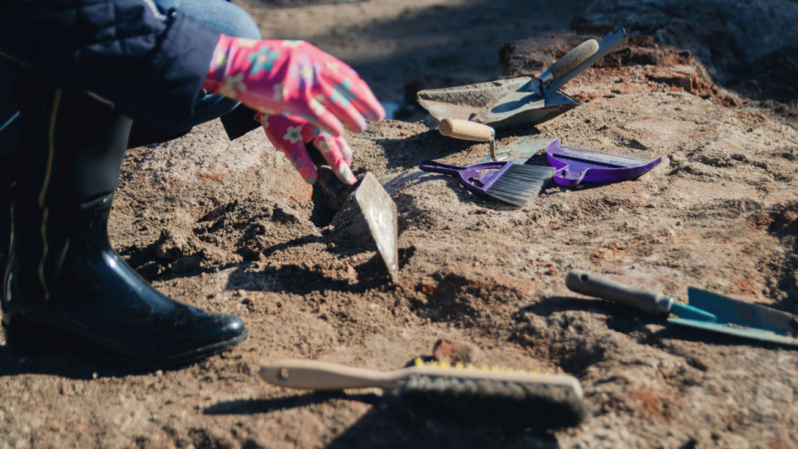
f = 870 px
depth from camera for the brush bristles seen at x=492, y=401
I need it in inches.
28.9
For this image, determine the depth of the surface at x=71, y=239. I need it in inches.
34.6
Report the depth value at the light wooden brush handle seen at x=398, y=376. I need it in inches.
30.8
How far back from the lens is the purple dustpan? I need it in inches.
51.8
